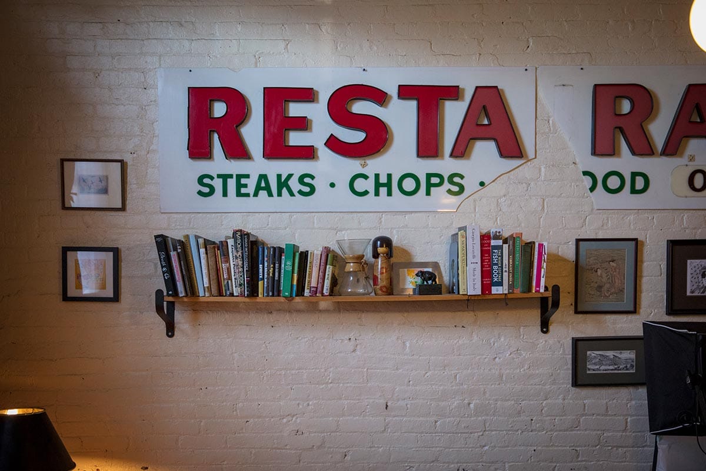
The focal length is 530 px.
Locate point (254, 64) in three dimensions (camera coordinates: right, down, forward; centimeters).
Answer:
(-47, -82, 254)

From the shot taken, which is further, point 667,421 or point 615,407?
point 615,407

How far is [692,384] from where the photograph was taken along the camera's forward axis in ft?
6.75

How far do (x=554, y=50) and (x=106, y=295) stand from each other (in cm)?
244

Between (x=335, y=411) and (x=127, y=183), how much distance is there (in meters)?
1.47

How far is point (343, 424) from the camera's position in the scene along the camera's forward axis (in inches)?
99.1

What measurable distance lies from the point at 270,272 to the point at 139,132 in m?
0.95

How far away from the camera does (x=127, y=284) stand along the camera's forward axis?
8.32 ft

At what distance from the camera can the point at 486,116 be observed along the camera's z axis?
2.53 metres

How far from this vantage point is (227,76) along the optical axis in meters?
2.53

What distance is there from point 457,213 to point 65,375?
6.62ft

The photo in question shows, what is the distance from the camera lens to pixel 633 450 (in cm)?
254

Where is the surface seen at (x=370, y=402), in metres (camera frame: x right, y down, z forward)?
(0.08, 0.79, 2.53)

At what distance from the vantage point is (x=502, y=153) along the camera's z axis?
2.52 m

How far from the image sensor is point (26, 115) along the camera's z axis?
2.53 metres

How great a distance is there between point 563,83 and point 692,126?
0.64 metres

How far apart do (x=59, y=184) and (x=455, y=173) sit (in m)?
1.89

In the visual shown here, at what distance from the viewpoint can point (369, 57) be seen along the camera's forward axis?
2539 mm

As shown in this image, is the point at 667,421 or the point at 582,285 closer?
the point at 667,421

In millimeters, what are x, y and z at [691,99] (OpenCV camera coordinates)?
(1613, -649, 2527)
